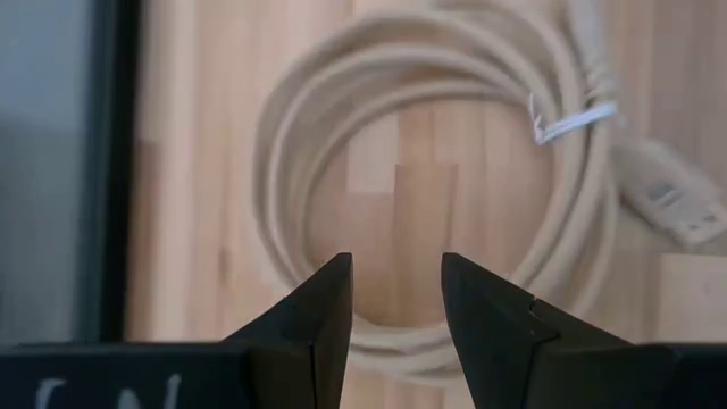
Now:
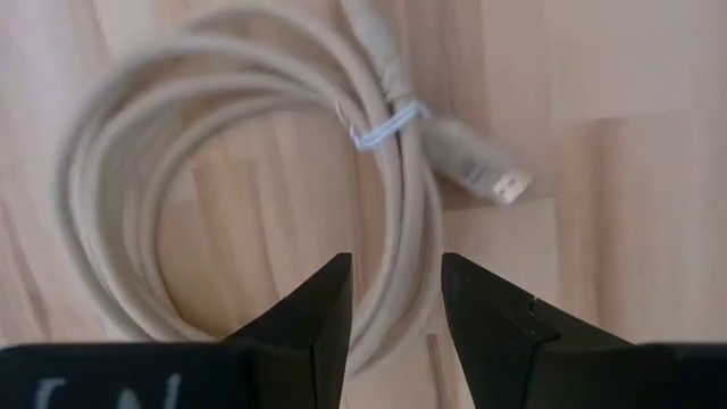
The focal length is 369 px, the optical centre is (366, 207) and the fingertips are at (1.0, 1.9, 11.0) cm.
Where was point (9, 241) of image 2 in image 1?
[220, 201]
